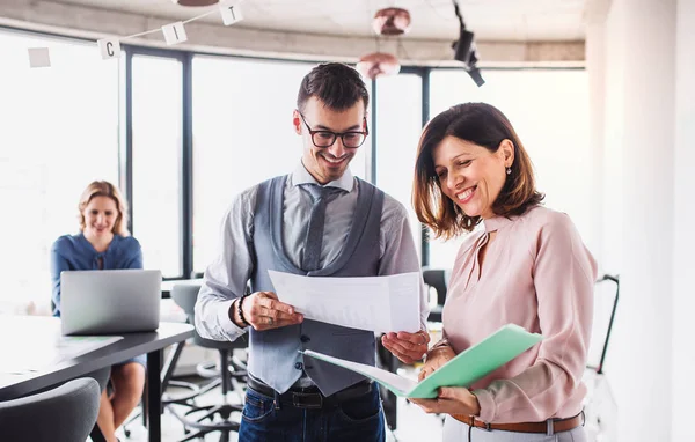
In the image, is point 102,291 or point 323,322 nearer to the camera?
point 323,322

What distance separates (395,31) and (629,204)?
1853 millimetres

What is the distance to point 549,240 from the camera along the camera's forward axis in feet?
3.51

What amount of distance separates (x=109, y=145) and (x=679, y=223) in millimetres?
4208

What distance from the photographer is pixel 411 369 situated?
17.8 ft

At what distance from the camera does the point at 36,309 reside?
4246mm

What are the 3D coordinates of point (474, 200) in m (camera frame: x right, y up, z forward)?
(0.26, 0.04, 1.24)

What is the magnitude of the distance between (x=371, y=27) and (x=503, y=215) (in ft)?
15.1

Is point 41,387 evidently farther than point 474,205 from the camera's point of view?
Yes

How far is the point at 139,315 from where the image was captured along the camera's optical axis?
2.23 metres

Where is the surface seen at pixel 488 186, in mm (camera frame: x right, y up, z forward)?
(286, 69, 1222)

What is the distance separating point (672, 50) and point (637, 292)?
49.3 inches

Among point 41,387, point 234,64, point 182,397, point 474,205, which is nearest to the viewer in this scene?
point 474,205

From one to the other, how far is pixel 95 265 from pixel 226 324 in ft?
7.35

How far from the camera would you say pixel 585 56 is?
584cm

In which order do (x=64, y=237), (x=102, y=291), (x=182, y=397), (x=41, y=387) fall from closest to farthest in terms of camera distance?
(x=41, y=387) < (x=102, y=291) < (x=64, y=237) < (x=182, y=397)

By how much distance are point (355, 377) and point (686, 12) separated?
2244mm

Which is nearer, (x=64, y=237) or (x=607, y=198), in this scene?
(x=64, y=237)

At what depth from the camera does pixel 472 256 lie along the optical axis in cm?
127

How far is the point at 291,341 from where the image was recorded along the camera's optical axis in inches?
56.7

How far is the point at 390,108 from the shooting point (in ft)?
19.8

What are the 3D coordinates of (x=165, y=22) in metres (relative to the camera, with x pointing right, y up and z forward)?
(-1.51, 1.64, 4.98)

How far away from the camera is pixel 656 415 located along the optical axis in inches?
121
